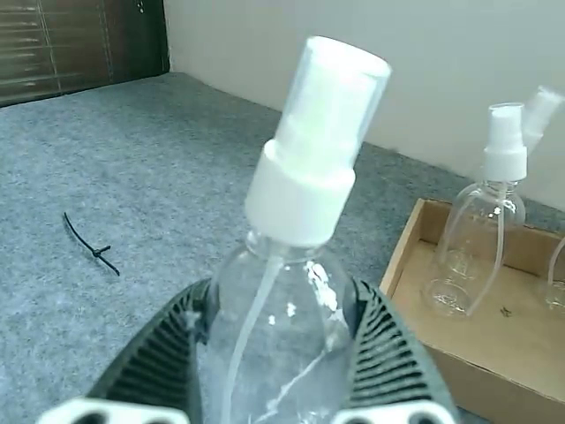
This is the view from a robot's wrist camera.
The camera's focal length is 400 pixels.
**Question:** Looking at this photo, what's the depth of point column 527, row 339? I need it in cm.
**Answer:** Around 26.8 cm.

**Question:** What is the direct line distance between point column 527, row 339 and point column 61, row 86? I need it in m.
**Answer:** I'd say 0.700 m.

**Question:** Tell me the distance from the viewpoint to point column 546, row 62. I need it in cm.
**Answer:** 37.2 cm.

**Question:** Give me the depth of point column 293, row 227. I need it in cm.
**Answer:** About 9.3 cm from the camera.

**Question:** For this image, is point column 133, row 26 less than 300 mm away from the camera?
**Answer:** No.

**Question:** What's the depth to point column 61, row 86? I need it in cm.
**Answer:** Point column 61, row 86 sits about 63.3 cm away.

